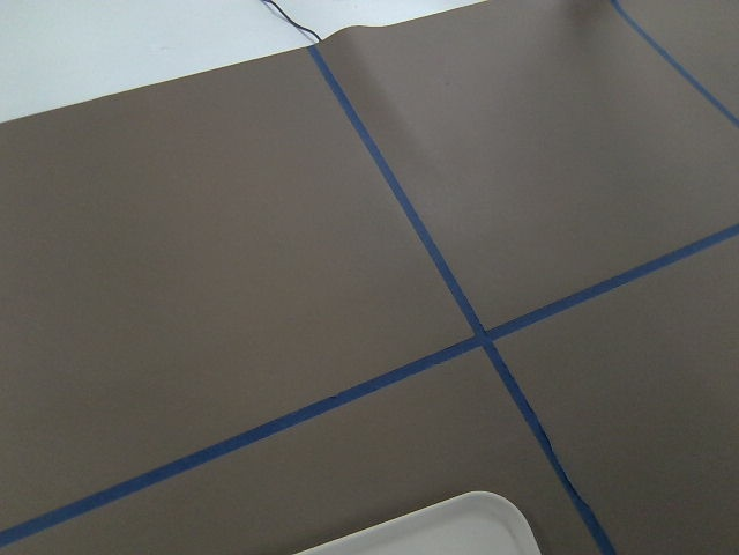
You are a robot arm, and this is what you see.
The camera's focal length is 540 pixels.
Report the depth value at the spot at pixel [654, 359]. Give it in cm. 42.8
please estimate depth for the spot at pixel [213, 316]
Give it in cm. 41.3
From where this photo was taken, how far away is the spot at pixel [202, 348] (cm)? 39.9
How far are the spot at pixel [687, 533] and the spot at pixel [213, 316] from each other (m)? 0.371
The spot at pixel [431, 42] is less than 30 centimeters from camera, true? no
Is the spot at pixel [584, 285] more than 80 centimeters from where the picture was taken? no
